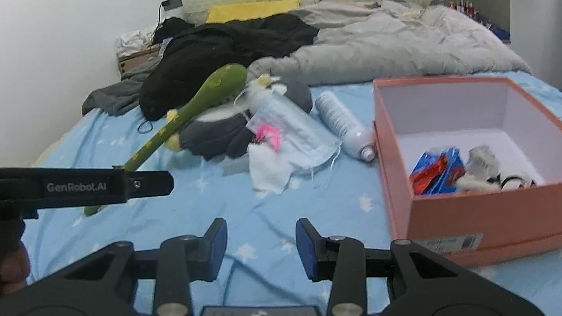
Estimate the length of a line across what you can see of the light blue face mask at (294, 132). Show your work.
Actual size ≈ 9.6 cm
Edge pixels: (277, 153), (309, 116)
Size in pixels = √((309 - 277)² + (153 - 116)²) = 49 px
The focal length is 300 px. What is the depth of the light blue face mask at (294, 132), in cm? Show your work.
Distance from the camera = focal length × actual size / size in pixels = 300 × 9.6 / 49 = 58.8 cm
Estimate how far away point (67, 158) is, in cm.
73.9
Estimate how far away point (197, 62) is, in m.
0.79
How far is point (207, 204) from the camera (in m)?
0.48
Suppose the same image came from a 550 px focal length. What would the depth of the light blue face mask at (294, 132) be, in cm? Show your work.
Distance from the camera = focal length × actual size / size in pixels = 550 × 9.6 / 49 = 107.8 cm
